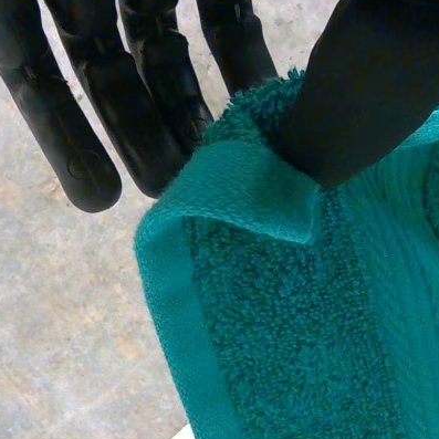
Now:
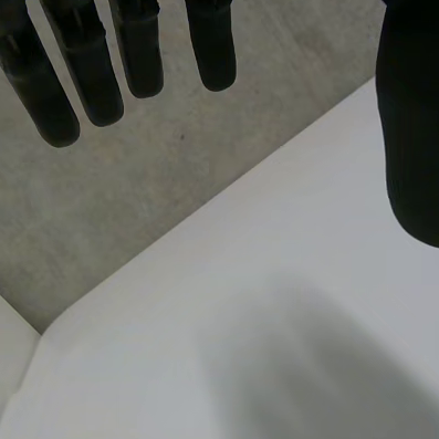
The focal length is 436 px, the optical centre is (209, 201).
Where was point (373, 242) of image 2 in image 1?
out of view
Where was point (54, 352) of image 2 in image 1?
out of view
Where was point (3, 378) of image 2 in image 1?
out of view
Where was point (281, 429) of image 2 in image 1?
out of view
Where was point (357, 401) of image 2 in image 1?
out of view
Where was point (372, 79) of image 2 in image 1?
hidden
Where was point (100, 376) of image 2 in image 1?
out of view
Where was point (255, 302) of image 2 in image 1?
out of view
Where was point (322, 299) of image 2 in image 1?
out of view
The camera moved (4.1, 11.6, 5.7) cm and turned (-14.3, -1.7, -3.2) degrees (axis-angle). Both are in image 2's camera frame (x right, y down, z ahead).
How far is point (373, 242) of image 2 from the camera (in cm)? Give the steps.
In image 1: out of view, so can't triangulate
Depth by eye: about 30.9 cm
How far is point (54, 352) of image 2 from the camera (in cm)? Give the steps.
In image 1: out of view, so can't triangulate
Depth by eye: about 54.4 cm
